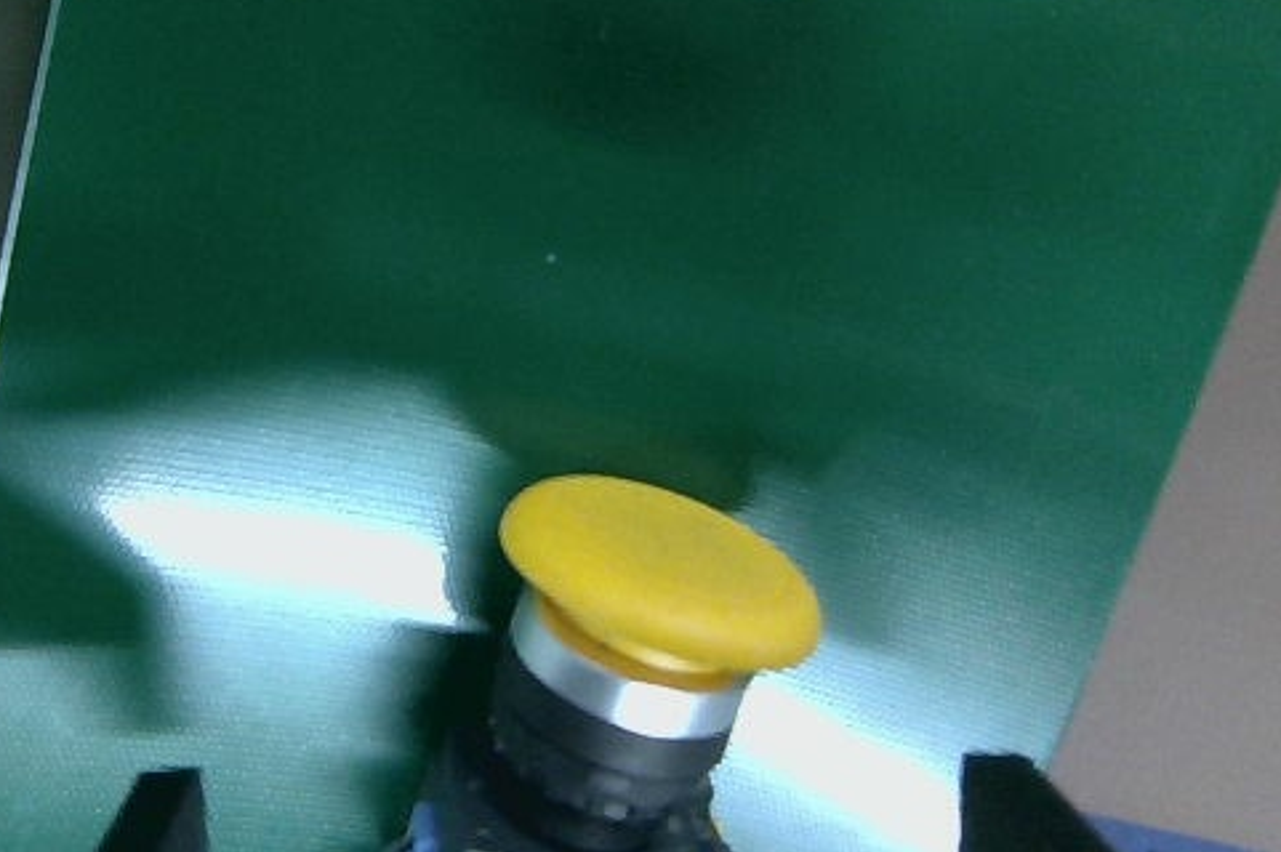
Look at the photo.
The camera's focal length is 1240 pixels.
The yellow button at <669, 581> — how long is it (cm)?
3.8 centimetres
